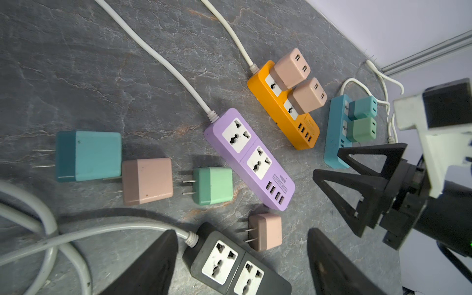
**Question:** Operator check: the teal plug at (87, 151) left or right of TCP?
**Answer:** left

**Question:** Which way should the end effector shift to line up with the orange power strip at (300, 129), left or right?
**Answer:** right

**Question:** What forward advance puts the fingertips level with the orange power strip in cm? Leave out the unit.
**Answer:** 20.8

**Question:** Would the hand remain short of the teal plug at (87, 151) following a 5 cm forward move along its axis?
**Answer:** Yep

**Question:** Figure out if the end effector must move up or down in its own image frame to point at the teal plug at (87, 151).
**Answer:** up

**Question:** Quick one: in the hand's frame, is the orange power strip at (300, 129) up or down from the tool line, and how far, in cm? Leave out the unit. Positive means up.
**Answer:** -2.0

